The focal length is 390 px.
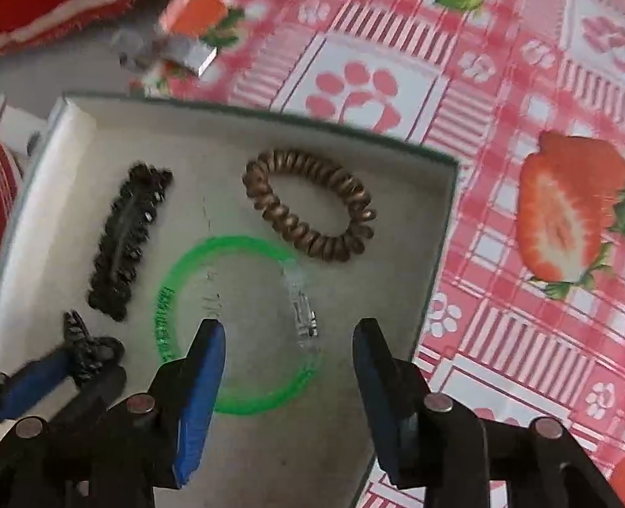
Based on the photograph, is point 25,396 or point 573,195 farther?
point 573,195

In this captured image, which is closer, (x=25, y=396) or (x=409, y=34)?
(x=25, y=396)

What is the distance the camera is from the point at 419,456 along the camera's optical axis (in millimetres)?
73

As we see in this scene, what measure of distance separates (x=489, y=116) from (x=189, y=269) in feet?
0.535

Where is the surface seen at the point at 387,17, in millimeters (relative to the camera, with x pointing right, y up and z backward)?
(44, 130, -183)

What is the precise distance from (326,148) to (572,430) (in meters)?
0.175

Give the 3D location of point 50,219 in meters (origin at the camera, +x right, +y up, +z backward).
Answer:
(-0.155, 0.019, -0.190)

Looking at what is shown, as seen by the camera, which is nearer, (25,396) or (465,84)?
(25,396)

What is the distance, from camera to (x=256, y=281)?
0.168 metres

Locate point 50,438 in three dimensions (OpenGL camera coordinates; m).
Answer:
(-0.058, -0.043, -0.065)

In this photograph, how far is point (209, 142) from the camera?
17.7 cm

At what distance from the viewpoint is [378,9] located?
0.185 meters

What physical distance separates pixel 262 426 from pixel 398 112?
159mm

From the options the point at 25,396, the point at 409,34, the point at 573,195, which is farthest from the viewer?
the point at 409,34

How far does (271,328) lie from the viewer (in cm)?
16.4

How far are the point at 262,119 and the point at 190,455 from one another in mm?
128

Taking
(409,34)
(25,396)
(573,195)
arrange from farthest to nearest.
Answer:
(409,34)
(573,195)
(25,396)

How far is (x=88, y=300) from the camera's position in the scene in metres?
0.176

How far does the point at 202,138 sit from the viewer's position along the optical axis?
0.177 meters

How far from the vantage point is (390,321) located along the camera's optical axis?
0.155 meters

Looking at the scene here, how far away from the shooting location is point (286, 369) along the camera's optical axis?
160 mm

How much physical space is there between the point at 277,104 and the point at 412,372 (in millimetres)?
148

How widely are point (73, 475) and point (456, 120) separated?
198 millimetres
